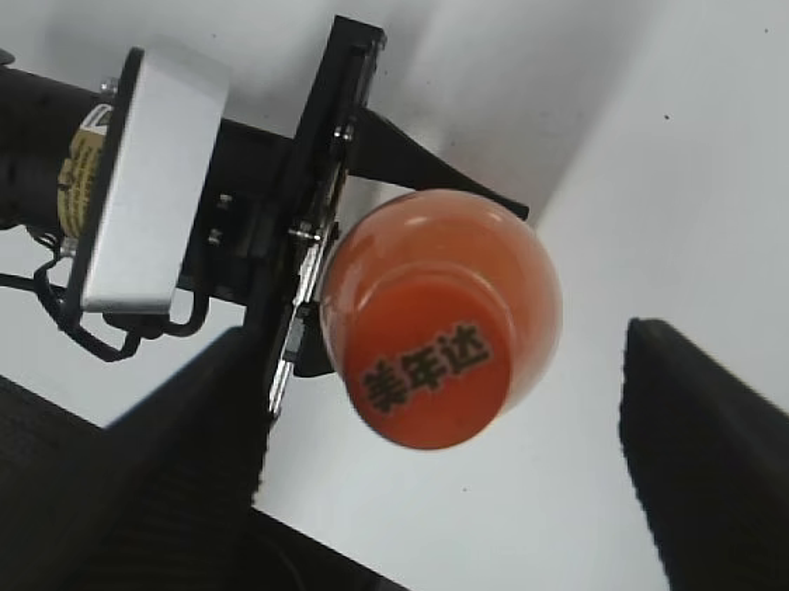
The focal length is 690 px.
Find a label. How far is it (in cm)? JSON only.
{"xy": [79, 167], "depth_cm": 23.9}
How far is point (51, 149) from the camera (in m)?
0.24
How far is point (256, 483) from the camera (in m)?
0.11
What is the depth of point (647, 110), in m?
0.33
